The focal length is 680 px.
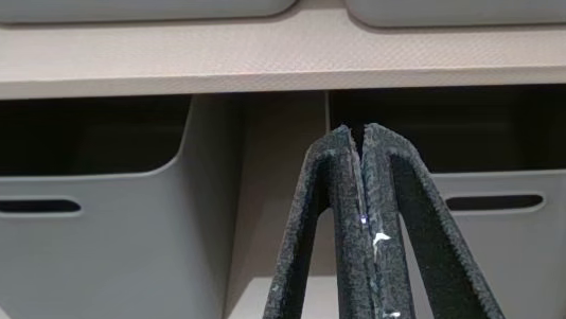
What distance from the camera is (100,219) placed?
1.918ft

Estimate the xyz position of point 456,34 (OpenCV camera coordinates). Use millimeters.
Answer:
(115, -83, 450)

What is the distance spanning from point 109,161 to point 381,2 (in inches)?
20.30

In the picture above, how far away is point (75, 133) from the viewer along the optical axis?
2.862ft

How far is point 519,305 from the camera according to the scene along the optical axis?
2.187ft

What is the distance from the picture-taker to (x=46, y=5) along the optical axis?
0.475 m

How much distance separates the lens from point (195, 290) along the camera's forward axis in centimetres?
68.3

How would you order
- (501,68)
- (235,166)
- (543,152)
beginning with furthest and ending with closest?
(235,166) → (543,152) → (501,68)

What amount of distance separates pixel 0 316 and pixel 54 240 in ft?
0.852

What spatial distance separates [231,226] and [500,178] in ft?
1.243

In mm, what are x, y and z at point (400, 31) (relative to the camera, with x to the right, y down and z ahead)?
(79, -86, 457)

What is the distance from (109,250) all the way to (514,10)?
1.305ft

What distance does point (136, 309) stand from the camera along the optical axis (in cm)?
70.5

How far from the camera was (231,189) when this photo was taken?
0.804m

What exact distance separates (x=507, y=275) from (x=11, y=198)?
1.434 ft

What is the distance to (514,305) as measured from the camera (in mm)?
667

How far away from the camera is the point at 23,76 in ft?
1.517

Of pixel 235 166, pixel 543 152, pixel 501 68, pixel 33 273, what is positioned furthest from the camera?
pixel 235 166

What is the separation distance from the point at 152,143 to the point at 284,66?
18.02 inches

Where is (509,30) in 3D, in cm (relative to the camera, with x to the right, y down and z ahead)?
(15.0, -8.6, 44.9)

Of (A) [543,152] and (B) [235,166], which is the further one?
(B) [235,166]

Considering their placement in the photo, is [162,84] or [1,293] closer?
[162,84]

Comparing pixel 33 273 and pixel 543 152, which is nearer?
pixel 33 273
